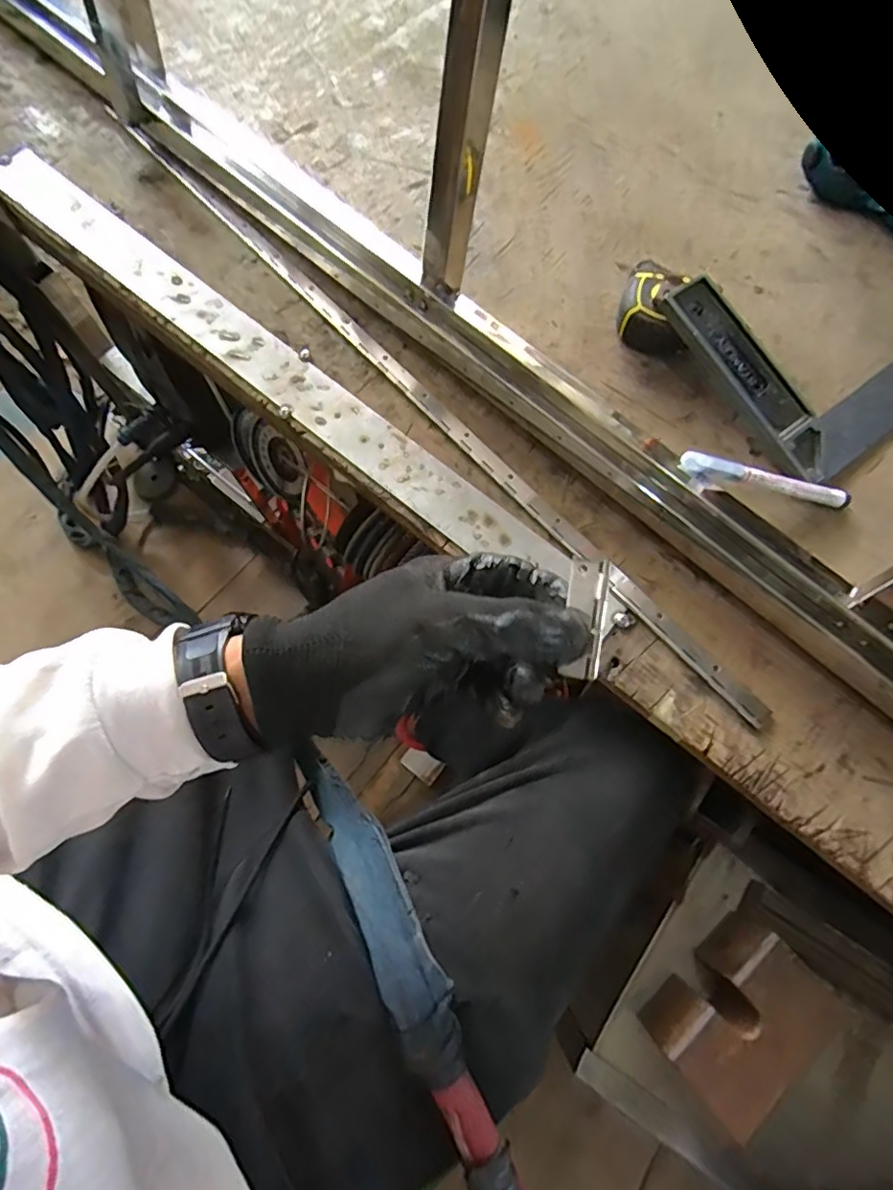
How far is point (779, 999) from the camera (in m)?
0.361
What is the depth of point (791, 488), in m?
0.412
